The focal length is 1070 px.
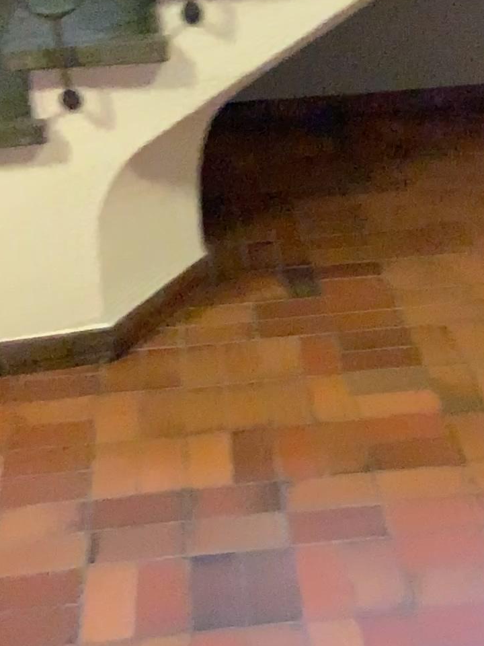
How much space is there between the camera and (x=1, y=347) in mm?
2743

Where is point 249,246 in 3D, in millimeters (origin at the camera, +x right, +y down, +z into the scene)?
(23, -236, 3312)

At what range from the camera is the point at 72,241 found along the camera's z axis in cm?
262

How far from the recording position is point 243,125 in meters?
4.23

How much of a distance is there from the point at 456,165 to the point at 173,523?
2093 millimetres

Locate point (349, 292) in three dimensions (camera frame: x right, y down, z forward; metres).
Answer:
(0.31, -0.09, 3.02)

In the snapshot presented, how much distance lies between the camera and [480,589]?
1967 mm

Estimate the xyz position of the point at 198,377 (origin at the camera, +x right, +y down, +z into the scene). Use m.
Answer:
(-0.11, 0.14, 2.67)

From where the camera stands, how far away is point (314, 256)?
323cm

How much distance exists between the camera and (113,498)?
2274 mm

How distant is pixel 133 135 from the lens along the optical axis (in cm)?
253

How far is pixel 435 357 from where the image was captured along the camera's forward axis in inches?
106

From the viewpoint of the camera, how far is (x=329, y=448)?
7.82 ft
